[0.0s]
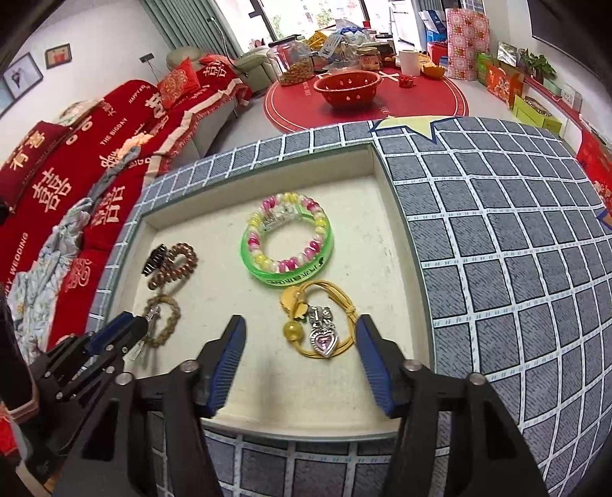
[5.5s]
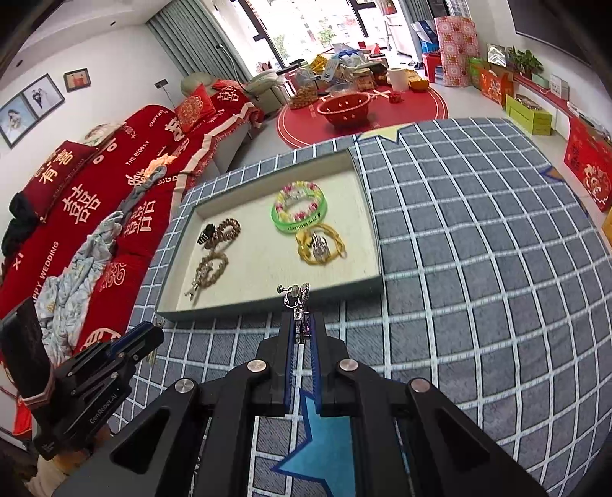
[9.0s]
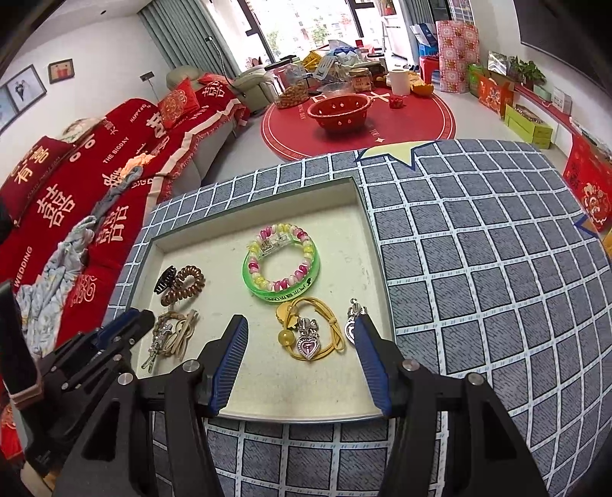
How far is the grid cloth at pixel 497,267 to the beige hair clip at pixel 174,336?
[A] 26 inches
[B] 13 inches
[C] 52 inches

[B]

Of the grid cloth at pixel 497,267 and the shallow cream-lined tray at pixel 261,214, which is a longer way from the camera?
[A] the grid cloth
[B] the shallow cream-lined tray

[B]

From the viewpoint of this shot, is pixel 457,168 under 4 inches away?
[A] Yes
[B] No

[B]

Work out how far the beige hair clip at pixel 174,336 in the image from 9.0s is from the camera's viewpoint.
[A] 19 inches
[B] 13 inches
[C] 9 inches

[C]

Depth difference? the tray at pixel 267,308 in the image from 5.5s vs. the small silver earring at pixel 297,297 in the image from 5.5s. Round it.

4 inches.

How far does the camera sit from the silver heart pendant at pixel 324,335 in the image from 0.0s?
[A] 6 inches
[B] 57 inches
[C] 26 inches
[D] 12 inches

[A]

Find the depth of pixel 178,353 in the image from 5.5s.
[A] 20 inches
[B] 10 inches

[B]

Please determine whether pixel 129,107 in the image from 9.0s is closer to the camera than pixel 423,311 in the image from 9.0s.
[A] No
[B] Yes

[A]

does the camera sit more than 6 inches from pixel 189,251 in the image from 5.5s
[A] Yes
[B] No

[A]

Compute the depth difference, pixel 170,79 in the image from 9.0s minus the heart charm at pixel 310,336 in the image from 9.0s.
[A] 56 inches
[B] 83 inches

[A]

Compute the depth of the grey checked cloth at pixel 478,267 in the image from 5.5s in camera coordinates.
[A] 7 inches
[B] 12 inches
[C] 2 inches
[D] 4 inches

[A]

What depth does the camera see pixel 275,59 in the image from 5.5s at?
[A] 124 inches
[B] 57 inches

[A]

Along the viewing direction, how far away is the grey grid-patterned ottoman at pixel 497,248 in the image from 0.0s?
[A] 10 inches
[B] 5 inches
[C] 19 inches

[B]

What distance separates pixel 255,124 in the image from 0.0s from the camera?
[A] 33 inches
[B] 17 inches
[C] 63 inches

[C]

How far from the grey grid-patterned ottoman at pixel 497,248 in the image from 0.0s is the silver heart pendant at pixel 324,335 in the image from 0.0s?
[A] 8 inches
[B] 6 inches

[B]

